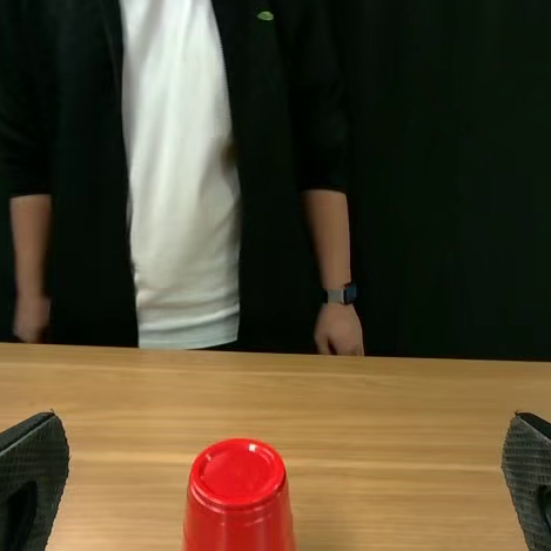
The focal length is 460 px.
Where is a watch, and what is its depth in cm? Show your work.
Pixel: (345, 295)
Edges: (324, 294), (356, 294)
Size in the image = 356 - 324 = 32 px
True size ≈ 5.2 cm
Distance = focal length × true size / size in the image = 460 × 5.2 / 32 = 74.8 cm
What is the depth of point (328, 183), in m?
0.713
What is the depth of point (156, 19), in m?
0.585
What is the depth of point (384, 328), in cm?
95.6
